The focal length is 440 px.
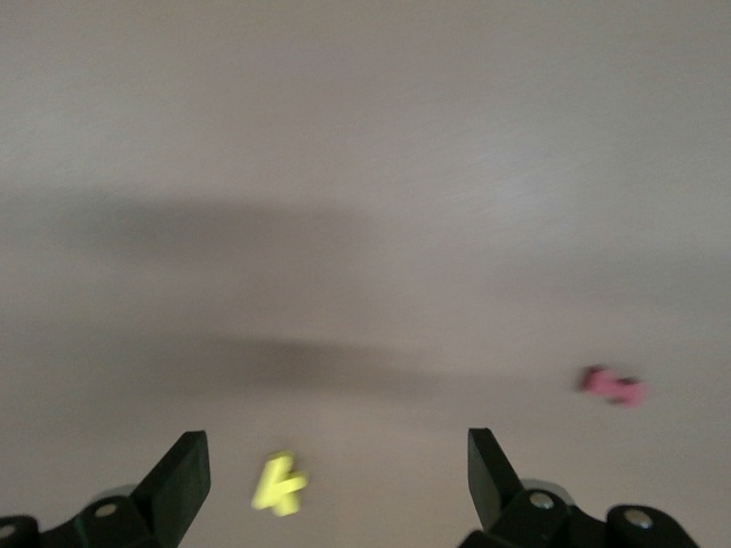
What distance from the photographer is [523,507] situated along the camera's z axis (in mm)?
101

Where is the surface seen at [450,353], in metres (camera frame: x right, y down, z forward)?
(0.048, 0.045, 0.258)

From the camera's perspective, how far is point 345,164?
23.9 cm

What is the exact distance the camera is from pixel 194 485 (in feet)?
0.449

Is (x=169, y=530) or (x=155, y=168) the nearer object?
(x=169, y=530)

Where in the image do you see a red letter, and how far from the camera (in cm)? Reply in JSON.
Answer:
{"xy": [611, 385], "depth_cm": 26.3}

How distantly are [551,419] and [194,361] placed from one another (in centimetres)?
21.5

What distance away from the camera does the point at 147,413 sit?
0.255m

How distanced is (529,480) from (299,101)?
262 mm

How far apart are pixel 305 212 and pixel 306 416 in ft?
0.389

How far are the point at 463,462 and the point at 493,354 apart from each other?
7.1 cm

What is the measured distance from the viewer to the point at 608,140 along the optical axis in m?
0.243

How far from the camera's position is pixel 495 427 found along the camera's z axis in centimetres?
26.6

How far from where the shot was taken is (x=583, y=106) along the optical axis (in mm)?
239

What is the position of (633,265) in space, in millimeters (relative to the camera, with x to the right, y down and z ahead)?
(154, -6, 255)

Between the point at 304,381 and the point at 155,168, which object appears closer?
the point at 155,168

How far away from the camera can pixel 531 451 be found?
27.0cm

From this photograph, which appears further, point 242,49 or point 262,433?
point 262,433
